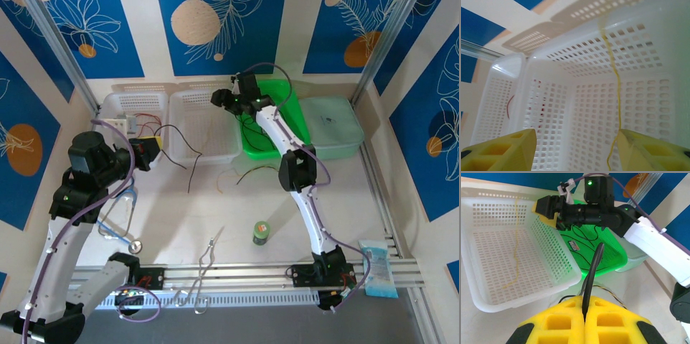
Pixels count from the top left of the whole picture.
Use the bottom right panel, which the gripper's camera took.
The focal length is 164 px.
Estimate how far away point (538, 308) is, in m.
0.452
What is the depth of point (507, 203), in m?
0.531
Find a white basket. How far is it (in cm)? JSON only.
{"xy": [474, 298], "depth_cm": 30.6}
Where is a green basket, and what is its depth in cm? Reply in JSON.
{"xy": [612, 260], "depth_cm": 67.3}
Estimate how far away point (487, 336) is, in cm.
36.1
